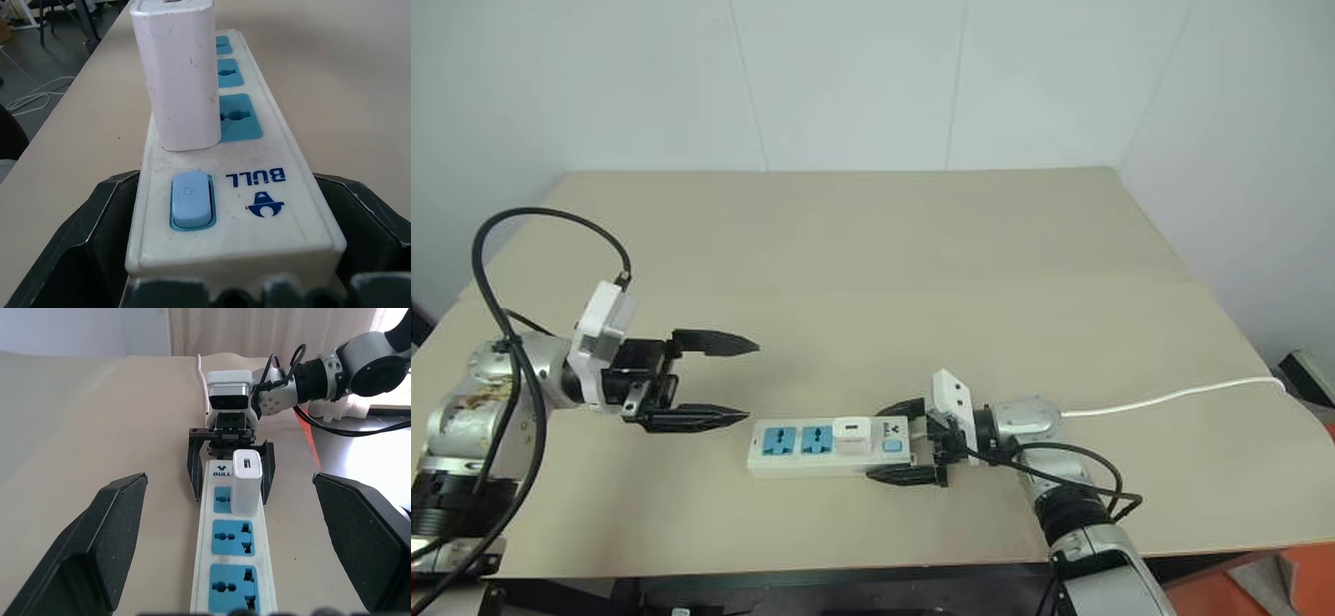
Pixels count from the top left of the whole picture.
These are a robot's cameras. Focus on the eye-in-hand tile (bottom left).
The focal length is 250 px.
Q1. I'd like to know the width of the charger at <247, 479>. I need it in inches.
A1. about 0.9 inches

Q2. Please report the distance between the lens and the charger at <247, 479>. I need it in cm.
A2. about 20.2 centimetres

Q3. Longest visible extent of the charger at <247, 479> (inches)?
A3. about 2.2 inches

